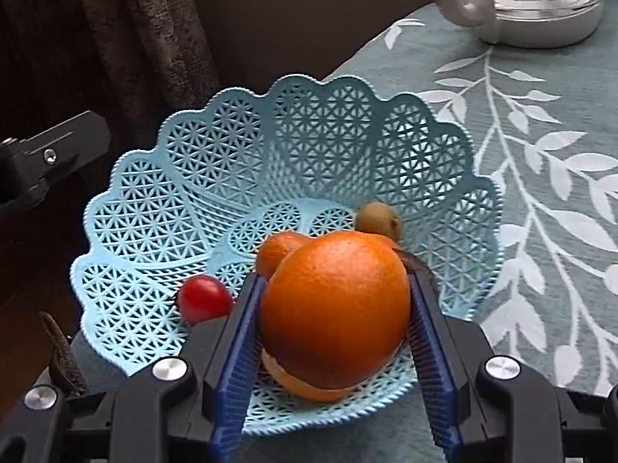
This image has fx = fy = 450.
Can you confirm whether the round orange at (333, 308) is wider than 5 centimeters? no
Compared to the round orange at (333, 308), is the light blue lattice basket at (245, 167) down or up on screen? up
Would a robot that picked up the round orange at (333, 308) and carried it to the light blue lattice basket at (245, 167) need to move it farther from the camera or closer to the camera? farther
